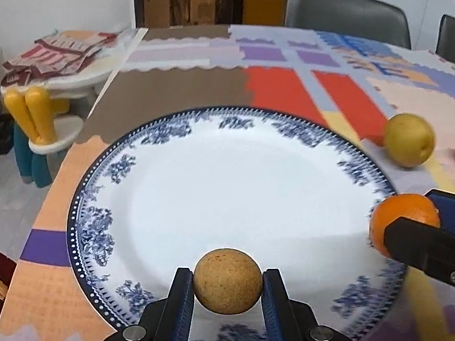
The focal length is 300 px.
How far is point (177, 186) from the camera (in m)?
0.205
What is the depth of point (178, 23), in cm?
117.0
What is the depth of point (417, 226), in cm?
10.2
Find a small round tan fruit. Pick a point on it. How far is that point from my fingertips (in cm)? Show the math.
Where the fingertips would meet: at (226, 280), depth ≈ 13.1 cm
Small round tan fruit: at (227, 281), depth ≈ 10.7 cm
Forward = object depth − fingertip depth = 10.7 − 13.1 = -2.4 cm
Right of the fingertips ≈ 0.0 cm
Down from the fingertips ≈ -0.6 cm
Straight-line distance = √(forward² + right² + down²) = √((-2.4)² + 0.0² + (-0.6)²) = 2.5 cm
